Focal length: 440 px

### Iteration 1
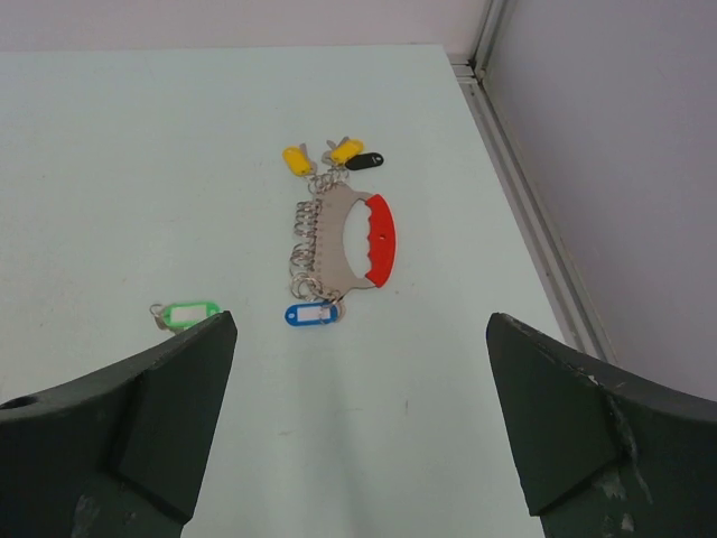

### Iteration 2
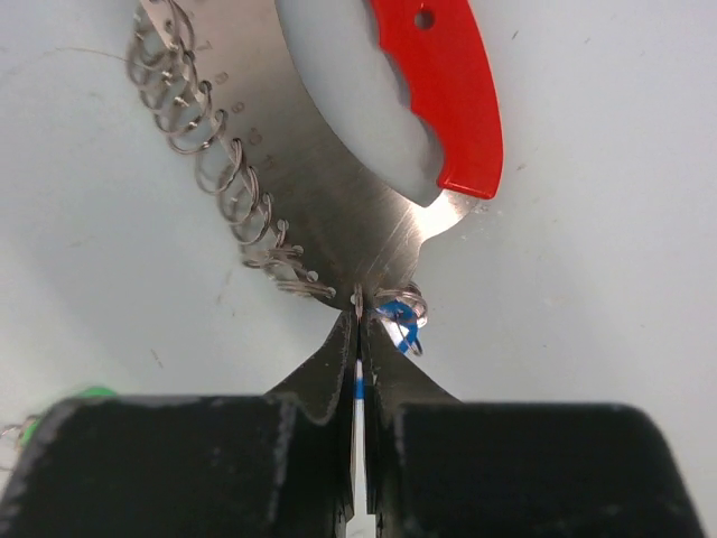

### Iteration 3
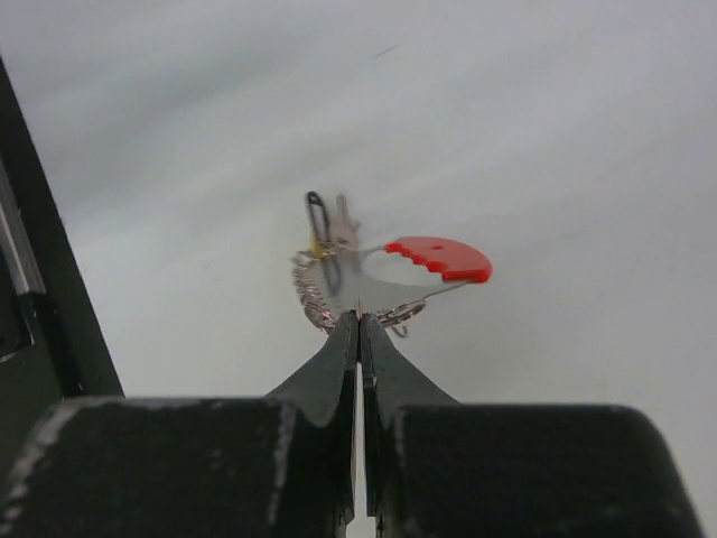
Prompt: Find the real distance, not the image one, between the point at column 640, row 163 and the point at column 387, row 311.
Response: about 253 millimetres

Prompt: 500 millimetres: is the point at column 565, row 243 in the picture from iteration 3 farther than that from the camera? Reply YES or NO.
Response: NO

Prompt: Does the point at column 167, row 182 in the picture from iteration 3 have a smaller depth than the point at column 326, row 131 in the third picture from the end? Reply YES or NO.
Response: YES

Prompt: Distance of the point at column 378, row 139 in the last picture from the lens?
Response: about 376 millimetres

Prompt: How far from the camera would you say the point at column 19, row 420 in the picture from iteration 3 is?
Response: about 326 millimetres

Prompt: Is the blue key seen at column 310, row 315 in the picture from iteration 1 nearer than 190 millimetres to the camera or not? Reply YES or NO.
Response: NO

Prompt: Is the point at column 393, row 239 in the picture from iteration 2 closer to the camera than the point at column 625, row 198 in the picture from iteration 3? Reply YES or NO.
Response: YES

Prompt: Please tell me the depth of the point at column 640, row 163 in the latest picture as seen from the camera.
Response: about 372 millimetres

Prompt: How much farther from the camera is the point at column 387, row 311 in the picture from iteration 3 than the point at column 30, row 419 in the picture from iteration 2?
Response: 152 millimetres

